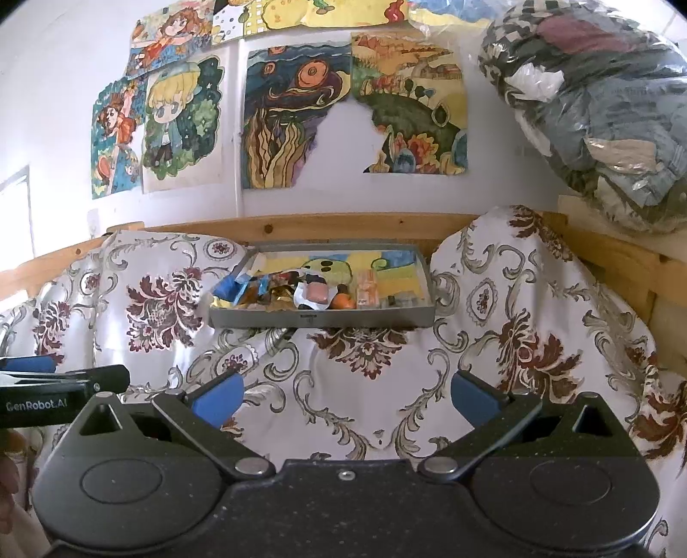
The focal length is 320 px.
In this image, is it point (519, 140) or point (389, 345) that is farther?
point (519, 140)

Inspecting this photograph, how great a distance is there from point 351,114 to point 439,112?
200 mm

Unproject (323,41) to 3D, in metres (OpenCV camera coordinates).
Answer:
(-0.056, -0.604, 0.584)

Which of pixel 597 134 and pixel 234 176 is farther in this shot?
pixel 234 176

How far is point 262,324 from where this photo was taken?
481 mm

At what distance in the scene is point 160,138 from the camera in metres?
0.679

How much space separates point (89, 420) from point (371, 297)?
1.412ft

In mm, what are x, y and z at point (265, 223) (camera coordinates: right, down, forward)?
(-178, -157, 672)

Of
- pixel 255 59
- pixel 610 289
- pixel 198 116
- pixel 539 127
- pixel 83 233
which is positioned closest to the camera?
pixel 610 289

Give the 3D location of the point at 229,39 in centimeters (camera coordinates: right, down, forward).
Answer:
(-29.9, -64.9, 57.6)

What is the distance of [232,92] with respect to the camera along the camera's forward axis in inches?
25.05

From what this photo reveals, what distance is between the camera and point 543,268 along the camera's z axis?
377 millimetres

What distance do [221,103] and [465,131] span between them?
1.934ft

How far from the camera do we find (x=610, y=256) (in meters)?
0.410

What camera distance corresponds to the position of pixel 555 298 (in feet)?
1.176

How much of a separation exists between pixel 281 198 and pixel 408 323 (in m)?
0.446

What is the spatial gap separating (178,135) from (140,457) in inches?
34.18

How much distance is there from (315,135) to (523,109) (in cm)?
45.1

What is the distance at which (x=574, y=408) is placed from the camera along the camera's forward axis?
0.224 feet

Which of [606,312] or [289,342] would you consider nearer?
[606,312]

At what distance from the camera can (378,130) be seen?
652mm

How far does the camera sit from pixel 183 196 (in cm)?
72.7

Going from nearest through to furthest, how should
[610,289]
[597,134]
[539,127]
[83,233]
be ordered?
[597,134], [610,289], [539,127], [83,233]
